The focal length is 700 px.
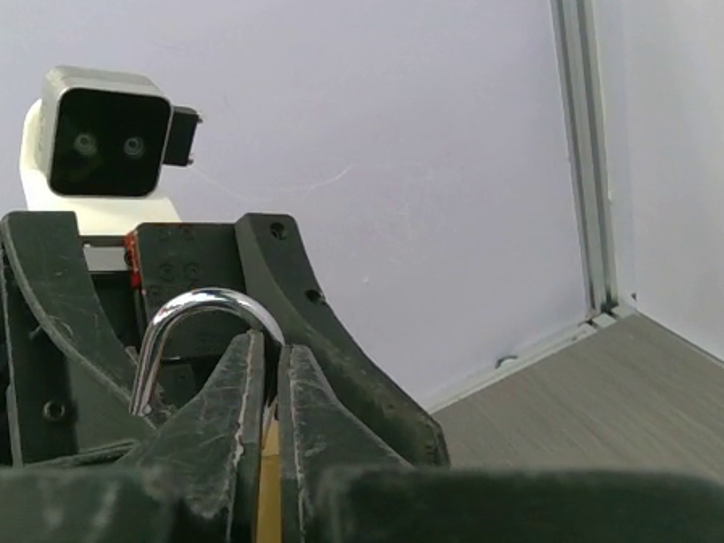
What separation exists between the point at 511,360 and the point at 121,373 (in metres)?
0.803

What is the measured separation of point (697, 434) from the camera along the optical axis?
2.401 feet

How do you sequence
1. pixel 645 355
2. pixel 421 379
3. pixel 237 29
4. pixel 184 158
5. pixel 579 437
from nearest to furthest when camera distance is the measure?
1. pixel 184 158
2. pixel 237 29
3. pixel 579 437
4. pixel 645 355
5. pixel 421 379

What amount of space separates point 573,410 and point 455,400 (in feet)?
0.437

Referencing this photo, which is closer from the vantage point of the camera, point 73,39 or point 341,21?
point 73,39

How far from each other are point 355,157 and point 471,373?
326 mm

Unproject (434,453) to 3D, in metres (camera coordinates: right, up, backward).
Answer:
(0.018, -0.047, -0.184)

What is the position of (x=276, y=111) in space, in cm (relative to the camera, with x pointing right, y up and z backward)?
(-8.8, 16.2, -70.3)

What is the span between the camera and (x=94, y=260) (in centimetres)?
23.1

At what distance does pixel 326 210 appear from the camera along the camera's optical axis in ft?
2.525

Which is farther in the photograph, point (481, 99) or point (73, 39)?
point (481, 99)

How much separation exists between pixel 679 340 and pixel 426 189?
1.132 feet

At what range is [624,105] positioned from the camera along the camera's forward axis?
0.793 m

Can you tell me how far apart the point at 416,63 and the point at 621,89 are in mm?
227

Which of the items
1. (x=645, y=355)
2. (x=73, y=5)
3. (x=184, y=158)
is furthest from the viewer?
(x=645, y=355)

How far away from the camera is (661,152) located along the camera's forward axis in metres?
0.774

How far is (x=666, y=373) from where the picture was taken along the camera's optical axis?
0.813 m

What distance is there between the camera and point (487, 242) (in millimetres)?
874

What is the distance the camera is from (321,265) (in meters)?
0.794

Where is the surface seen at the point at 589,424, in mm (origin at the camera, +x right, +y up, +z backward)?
(241, -164, -775)

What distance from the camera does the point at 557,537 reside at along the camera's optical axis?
0.110 feet

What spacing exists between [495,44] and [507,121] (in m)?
0.090

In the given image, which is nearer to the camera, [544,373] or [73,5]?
[73,5]
